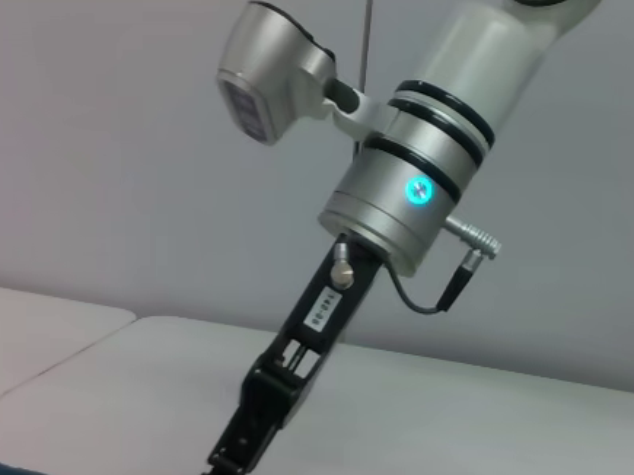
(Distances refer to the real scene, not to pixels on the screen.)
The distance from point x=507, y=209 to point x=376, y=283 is 138 millimeters.
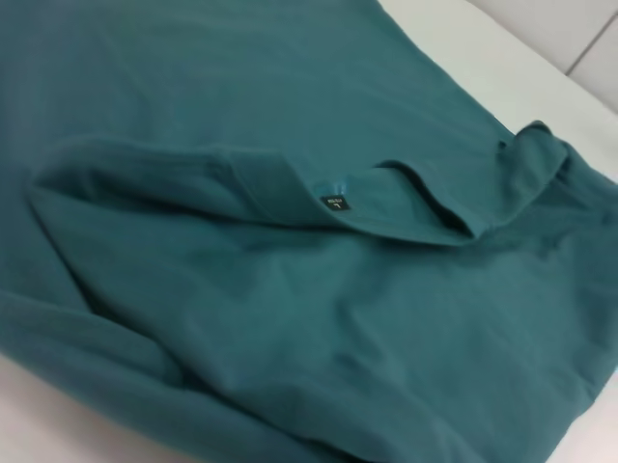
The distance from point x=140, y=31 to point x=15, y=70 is 109 millimeters.
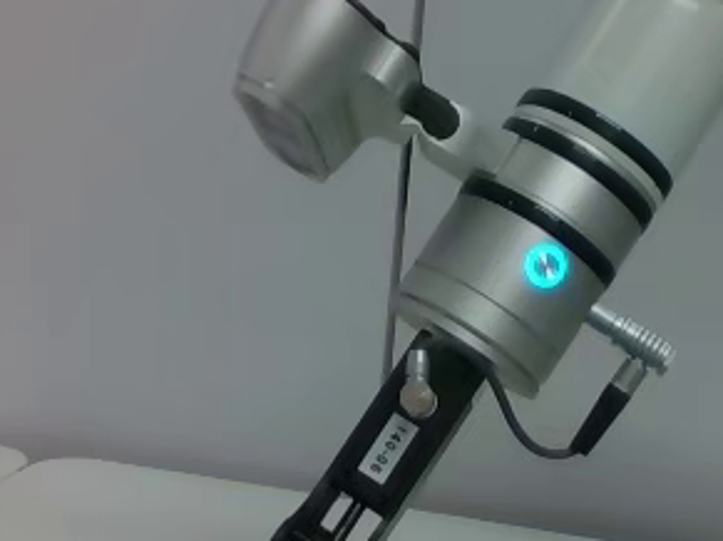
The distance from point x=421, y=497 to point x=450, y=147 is 365 millimeters.
